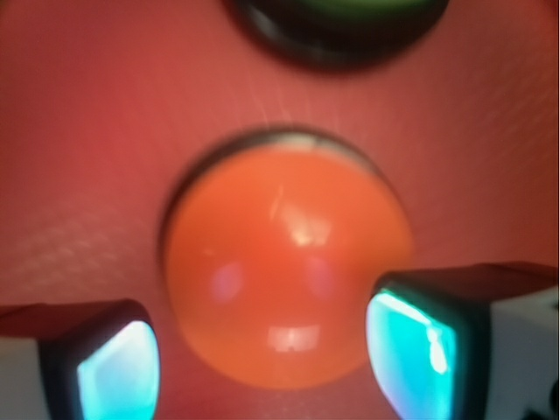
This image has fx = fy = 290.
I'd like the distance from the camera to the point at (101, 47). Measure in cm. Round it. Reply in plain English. The point at (101, 47) appears at a camera distance of 10 centimetres.
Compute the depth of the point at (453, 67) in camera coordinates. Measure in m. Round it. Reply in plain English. The point at (453, 67) lies at roughly 0.11 metres from the camera.
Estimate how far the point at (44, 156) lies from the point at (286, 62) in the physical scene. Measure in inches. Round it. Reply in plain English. The point at (286, 62) and the point at (44, 156) are 4 inches apart.
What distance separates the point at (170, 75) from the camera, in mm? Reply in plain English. The z-distance from the camera to the point at (170, 75) is 104 millimetres.
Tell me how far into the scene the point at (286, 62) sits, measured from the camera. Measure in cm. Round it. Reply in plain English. The camera is separated from the point at (286, 62) by 11 centimetres.
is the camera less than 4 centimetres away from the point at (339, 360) No.
